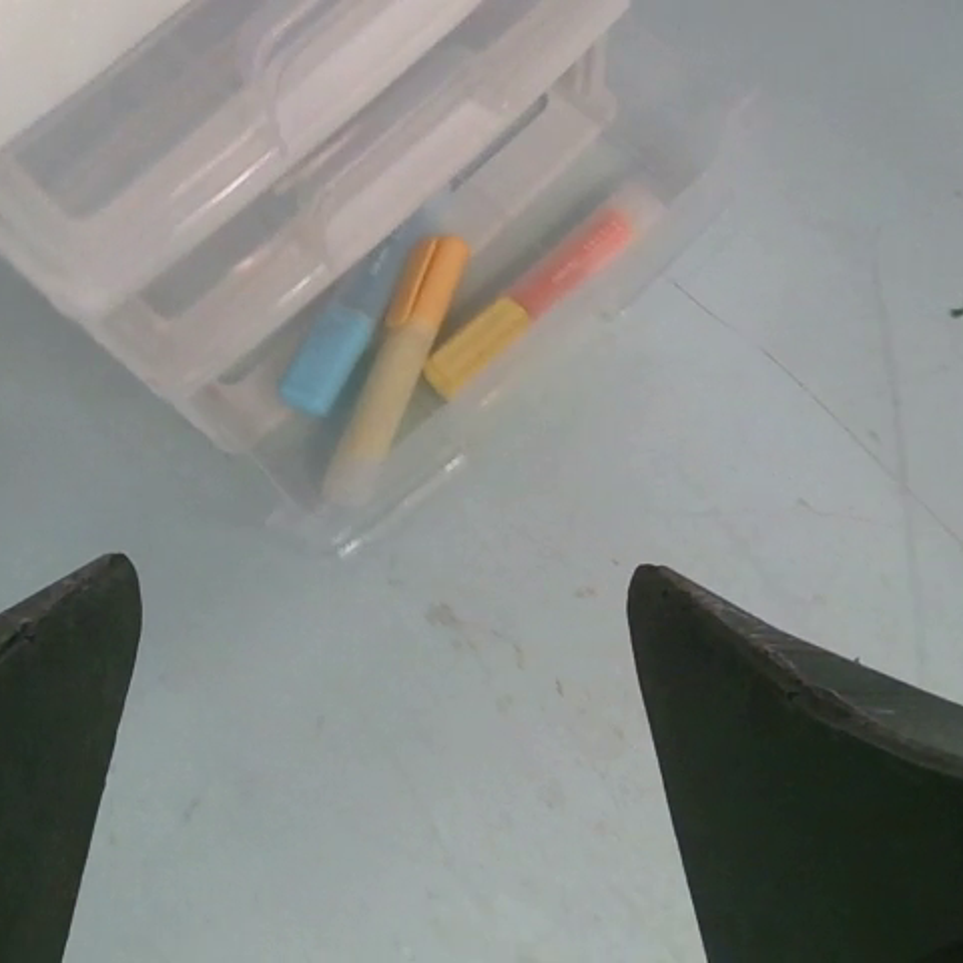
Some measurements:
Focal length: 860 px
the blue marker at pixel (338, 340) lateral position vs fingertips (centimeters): 1.8 to the left
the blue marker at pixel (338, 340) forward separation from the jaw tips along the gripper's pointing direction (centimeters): 18.5
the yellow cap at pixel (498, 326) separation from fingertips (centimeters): 21.4
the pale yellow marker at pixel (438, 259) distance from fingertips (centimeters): 23.0
